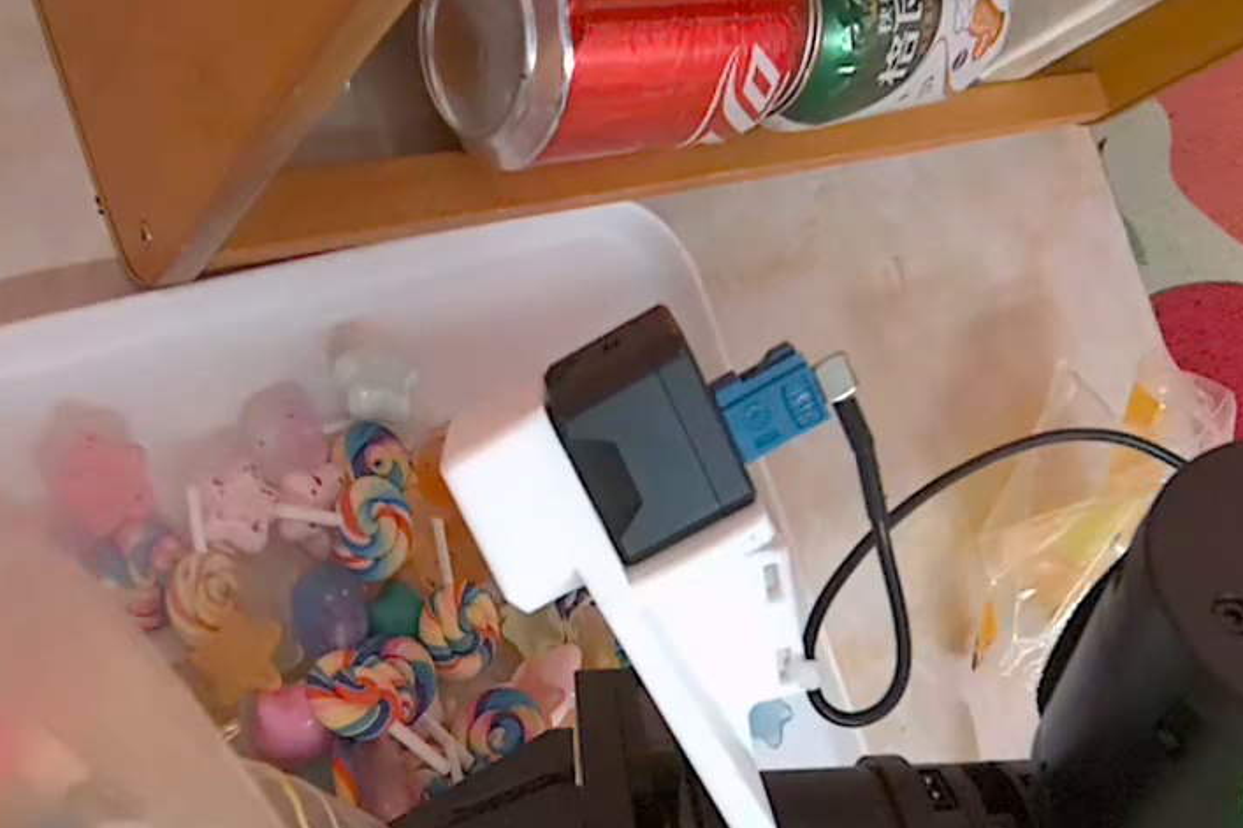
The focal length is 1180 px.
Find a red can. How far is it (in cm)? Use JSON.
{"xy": [588, 50], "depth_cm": 31.1}
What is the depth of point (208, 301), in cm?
31.5
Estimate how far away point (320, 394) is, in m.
0.334
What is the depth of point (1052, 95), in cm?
54.1
